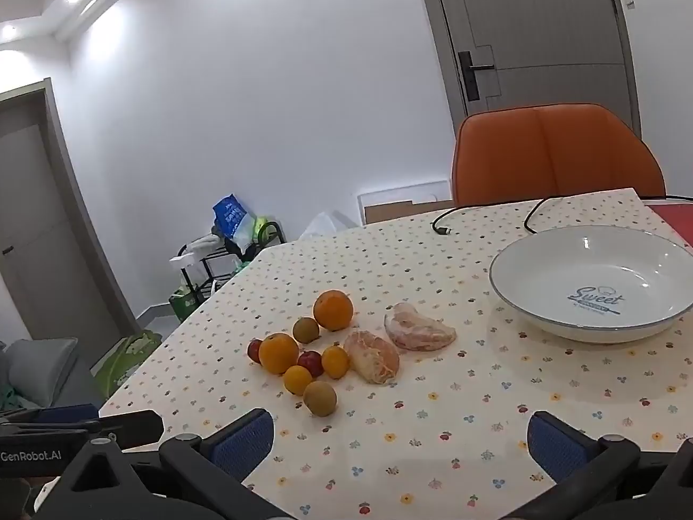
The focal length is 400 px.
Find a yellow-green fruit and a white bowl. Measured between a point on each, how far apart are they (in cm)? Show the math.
Yellow-green fruit: at (320, 397), depth: about 28.8 cm
White bowl: at (593, 284), depth: about 35.7 cm
Difference across the image: about 26.5 cm
Depth difference = 35.7 - 28.8 = 6.9 cm
Straight-line distance = sqrt(difference across the image^2 + depth difference^2) = sqrt(26.5^2 + 6.9^2) = 27.4 cm
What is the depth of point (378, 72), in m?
1.539
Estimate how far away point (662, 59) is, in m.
0.997
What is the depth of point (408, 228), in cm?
63.3
